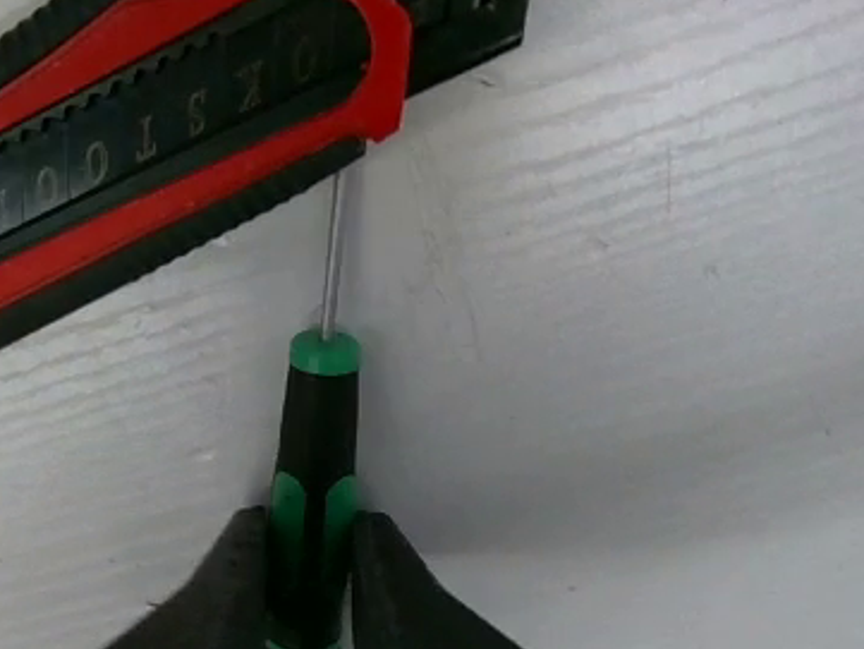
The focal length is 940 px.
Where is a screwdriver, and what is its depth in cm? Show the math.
Location: (312, 508)
Endpoints: (268, 520), (349, 524)
Size in pixels = sqrt((349 - 268)^2 + (524 - 520)^2) = 81 px
Actual size ≈ 1.2 cm
Distance from the camera = focal length * actual size / size in pixels = 940 * 1.2 / 81 = 13.9 cm
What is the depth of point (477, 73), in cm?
11.8
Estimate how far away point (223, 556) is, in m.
0.12
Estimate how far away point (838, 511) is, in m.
0.14
